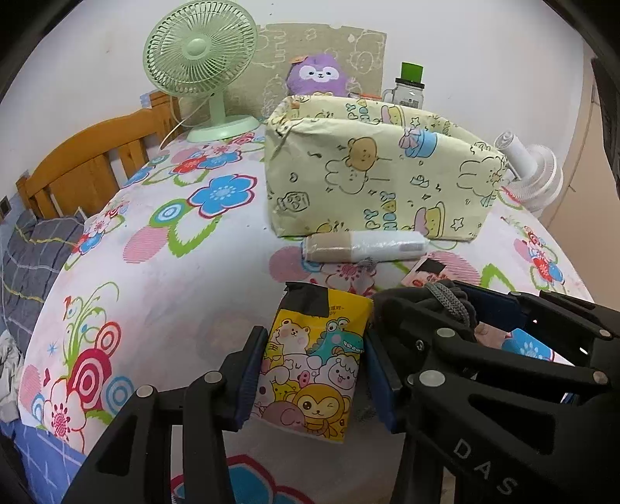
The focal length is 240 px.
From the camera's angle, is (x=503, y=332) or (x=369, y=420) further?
(x=503, y=332)

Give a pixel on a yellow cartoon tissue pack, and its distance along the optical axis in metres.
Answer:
(318, 372), 0.096 metres

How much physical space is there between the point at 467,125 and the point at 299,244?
2.604 ft

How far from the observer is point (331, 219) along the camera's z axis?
180 mm

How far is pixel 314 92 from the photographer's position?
0.41 metres

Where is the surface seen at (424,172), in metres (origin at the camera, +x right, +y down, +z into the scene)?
(0.079, -0.070, 0.146)

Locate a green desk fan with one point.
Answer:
[200, 50]

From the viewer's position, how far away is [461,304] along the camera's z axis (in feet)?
0.32

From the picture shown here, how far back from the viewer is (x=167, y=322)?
140 millimetres

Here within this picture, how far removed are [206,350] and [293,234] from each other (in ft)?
0.37

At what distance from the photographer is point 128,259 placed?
0.18 metres

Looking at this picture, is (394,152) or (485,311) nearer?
(485,311)

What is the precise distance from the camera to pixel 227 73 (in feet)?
0.99

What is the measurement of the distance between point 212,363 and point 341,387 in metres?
0.08

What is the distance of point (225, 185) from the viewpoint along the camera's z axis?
0.26 meters

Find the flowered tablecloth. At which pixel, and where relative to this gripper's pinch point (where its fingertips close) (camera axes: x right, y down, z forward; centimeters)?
(163, 295), offset (-11.3, -1.6, 2.5)

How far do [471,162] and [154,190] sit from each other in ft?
1.21

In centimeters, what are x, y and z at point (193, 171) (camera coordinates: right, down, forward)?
(-17.7, -14.8, 30.0)

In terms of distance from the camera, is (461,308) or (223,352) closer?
(461,308)

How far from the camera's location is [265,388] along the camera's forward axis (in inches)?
3.61
